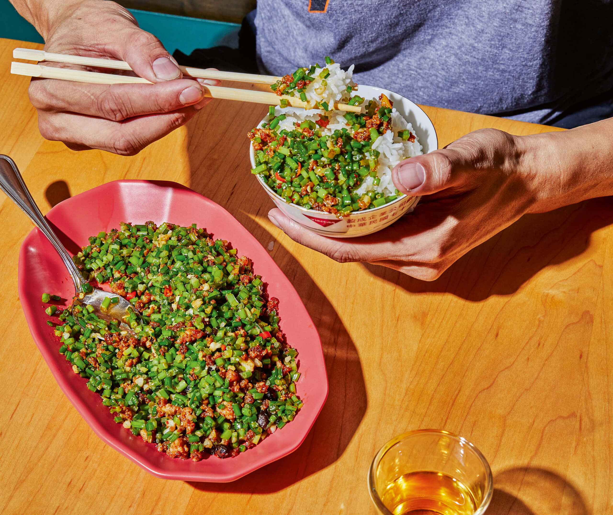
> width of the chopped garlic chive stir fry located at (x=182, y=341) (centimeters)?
Around 12.7 centimeters across.
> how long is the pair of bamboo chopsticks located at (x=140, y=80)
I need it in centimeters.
Roughly 21.9 centimeters.
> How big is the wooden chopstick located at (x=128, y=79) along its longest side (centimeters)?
Roughly 22.1 centimeters.
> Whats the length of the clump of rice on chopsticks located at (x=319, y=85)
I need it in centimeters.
Probably 5.2 centimeters.
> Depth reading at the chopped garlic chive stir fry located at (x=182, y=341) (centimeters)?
It's 40.4 centimeters away.
